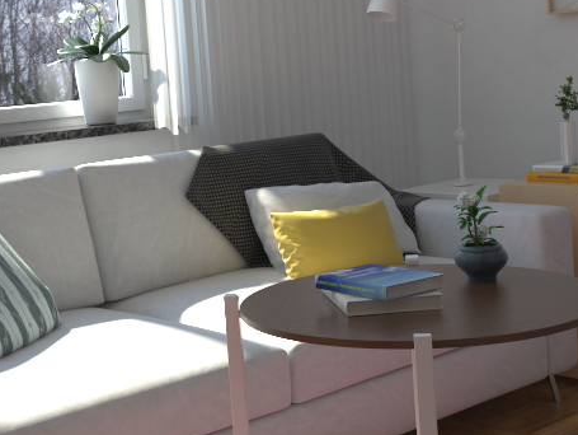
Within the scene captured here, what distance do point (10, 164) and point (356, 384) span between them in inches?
50.7

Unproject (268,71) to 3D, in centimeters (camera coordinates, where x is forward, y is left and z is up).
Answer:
(410, 7, 53)

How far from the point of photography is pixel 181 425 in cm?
248

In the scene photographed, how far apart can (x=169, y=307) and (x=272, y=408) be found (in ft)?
1.87

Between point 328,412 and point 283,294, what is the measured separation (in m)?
0.79

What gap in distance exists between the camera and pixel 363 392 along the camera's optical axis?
290cm

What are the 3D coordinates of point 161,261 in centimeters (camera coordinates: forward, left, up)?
(334, 38, -13)

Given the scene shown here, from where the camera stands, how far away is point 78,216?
3.18 m

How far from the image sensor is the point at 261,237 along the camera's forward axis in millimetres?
3518

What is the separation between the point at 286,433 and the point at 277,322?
0.90 metres

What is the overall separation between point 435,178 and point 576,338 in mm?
1319

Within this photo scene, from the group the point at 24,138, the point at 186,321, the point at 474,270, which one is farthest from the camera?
the point at 24,138

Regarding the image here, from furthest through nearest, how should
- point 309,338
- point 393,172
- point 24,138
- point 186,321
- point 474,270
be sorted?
point 393,172 → point 24,138 → point 186,321 → point 474,270 → point 309,338

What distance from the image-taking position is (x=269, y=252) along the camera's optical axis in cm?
348

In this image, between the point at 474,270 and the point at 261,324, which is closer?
the point at 261,324

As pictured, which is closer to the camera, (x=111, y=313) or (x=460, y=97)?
(x=111, y=313)

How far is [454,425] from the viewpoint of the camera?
11.2 feet

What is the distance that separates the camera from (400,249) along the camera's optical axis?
3448 mm

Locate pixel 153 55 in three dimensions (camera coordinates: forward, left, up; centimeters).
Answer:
(372, 45, 54)

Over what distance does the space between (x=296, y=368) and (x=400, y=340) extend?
40.9 inches

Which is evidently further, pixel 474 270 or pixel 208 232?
pixel 208 232

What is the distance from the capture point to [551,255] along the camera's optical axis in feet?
11.4

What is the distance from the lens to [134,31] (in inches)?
157
